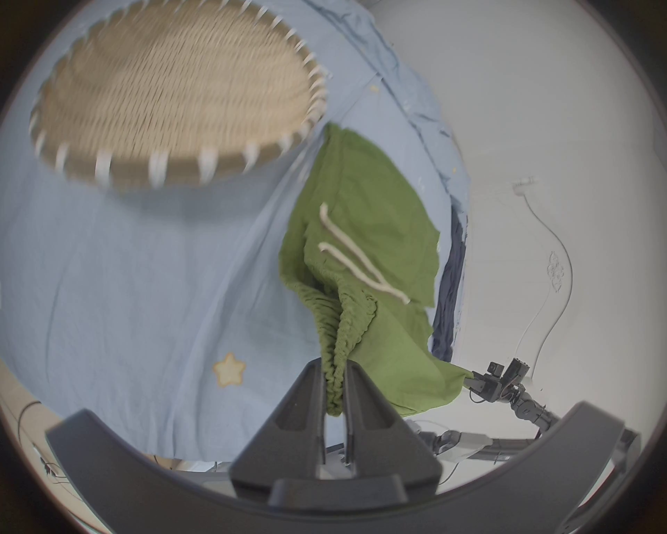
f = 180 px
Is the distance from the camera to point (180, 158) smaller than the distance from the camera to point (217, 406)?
yes
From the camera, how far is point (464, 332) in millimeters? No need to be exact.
827
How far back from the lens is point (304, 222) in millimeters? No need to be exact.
199
